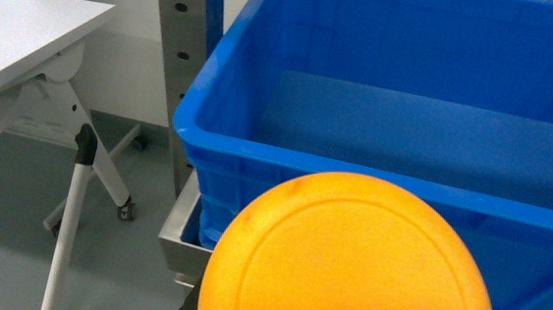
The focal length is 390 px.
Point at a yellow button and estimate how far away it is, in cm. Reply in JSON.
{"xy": [344, 283], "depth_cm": 6.9}
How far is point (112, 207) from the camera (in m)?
1.364
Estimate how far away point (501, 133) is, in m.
0.506
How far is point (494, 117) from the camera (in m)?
0.526
